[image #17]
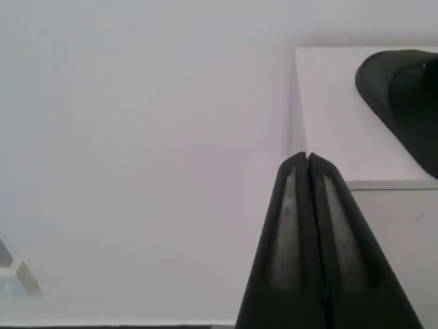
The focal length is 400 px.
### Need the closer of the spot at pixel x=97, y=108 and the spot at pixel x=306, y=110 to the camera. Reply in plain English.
Comparing the spot at pixel x=97, y=108 and the spot at pixel x=306, y=110, the smaller distance from the camera belongs to the spot at pixel x=306, y=110.

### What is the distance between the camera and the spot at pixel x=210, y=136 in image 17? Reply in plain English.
The z-distance from the camera to the spot at pixel x=210, y=136 in image 17 is 54.7 cm.

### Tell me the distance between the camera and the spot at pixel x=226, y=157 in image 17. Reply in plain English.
The spot at pixel x=226, y=157 in image 17 is at a depth of 56.3 cm.

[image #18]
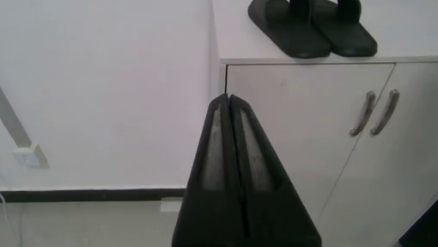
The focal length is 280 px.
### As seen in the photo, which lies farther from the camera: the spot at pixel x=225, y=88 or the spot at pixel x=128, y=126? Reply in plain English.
Checking the spot at pixel x=225, y=88 against the spot at pixel x=128, y=126, the farther from the camera turns out to be the spot at pixel x=128, y=126.

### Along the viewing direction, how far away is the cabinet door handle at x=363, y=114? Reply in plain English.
The distance from the camera to the cabinet door handle at x=363, y=114 comes out to 40.4 cm.

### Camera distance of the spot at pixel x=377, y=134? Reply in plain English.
The distance from the camera to the spot at pixel x=377, y=134 is 44.3 cm.

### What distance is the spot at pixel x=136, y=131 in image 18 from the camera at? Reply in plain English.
In camera coordinates, the spot at pixel x=136, y=131 in image 18 has a depth of 71.2 cm.

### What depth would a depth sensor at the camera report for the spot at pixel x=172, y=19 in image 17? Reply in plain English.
The distance from the camera to the spot at pixel x=172, y=19 in image 17 comes out to 46.4 cm.

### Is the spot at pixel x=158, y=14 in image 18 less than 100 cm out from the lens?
Yes.

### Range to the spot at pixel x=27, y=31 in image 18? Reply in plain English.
The z-distance from the camera to the spot at pixel x=27, y=31 in image 18 is 52.5 cm.

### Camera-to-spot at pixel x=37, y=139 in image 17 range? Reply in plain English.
The spot at pixel x=37, y=139 in image 17 has a depth from the camera of 57.1 cm.

